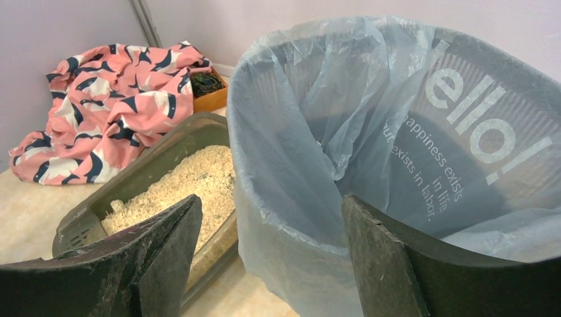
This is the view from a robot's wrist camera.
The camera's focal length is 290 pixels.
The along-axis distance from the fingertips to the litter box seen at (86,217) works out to 14 cm.
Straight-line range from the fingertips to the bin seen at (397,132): 23 cm.
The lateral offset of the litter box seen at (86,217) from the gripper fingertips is 30 cm to the left.
